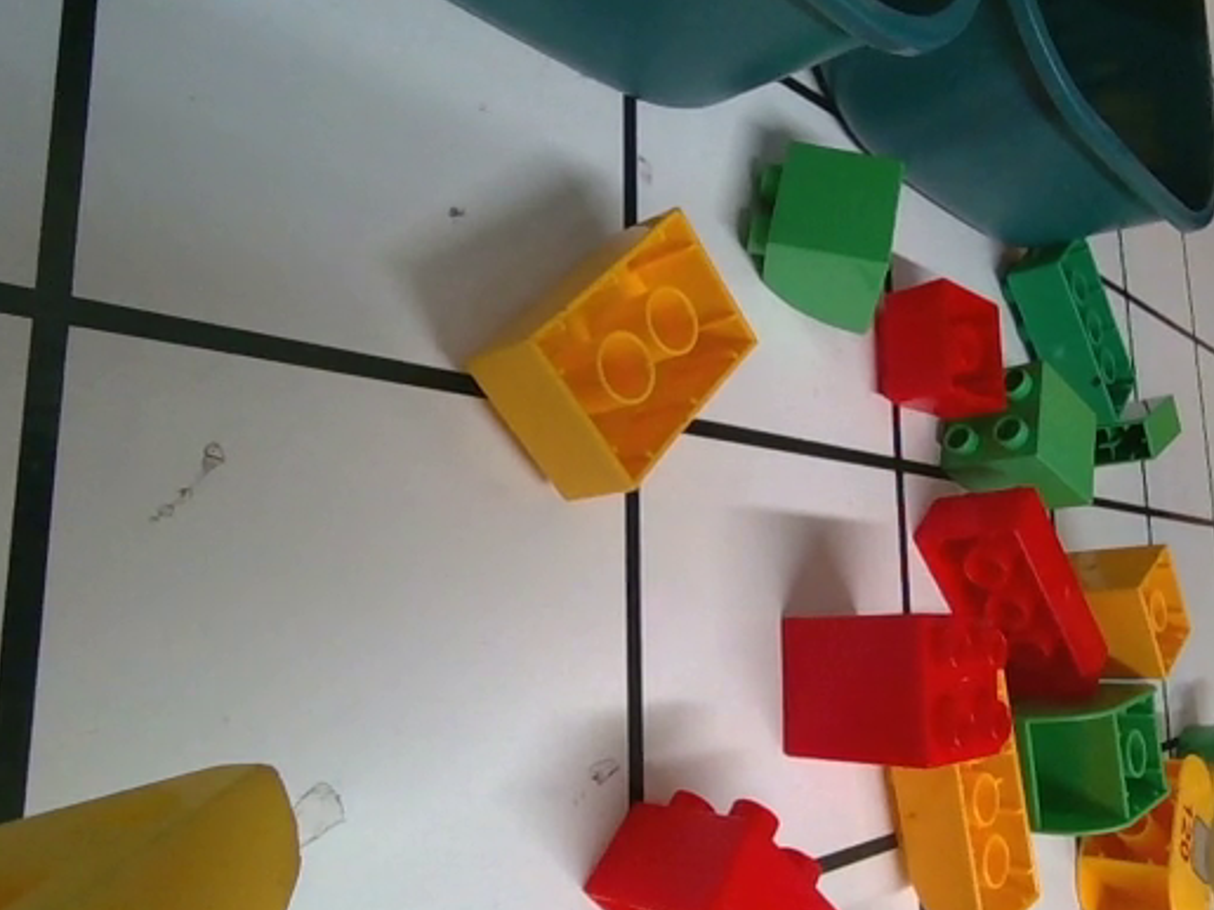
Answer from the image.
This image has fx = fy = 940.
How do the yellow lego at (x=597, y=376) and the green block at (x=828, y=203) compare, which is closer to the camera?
the yellow lego

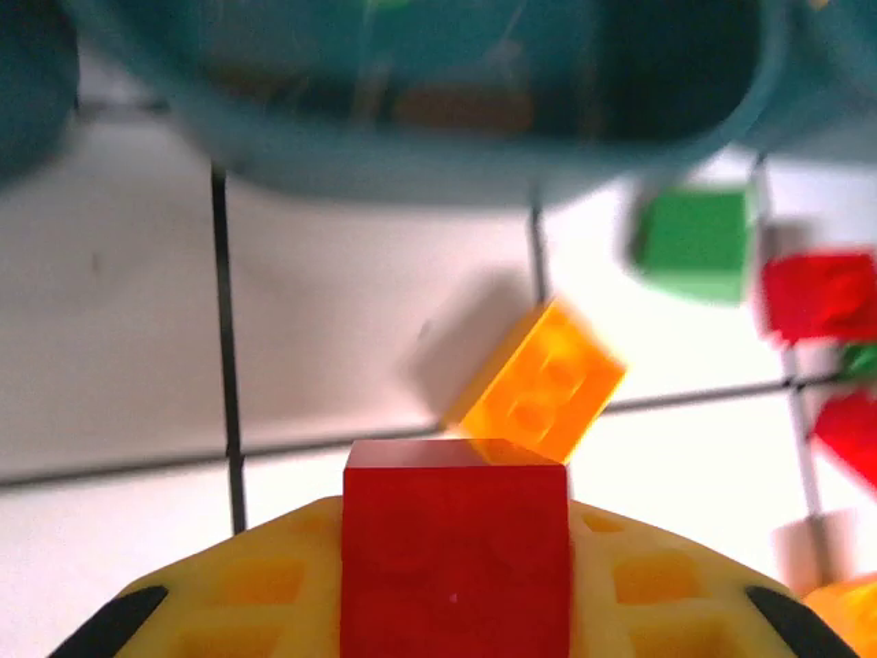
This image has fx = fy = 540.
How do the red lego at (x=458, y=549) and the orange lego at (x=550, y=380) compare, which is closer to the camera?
the red lego

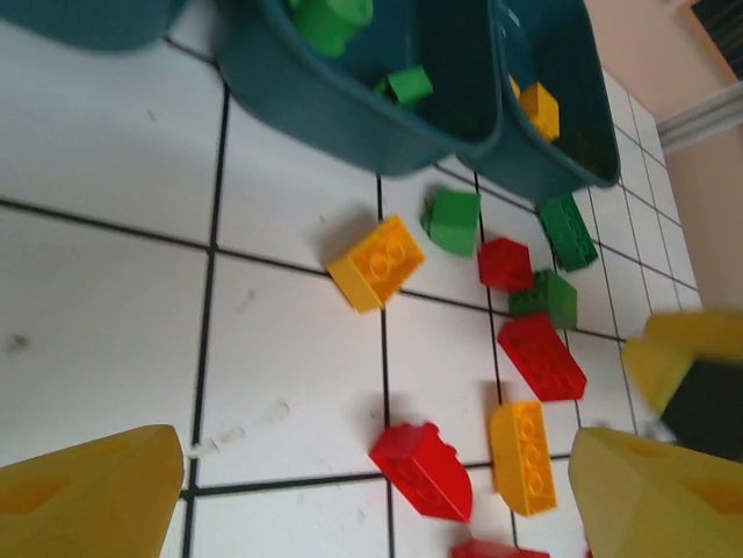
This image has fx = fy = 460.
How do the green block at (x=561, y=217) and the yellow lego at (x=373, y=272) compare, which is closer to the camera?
the yellow lego

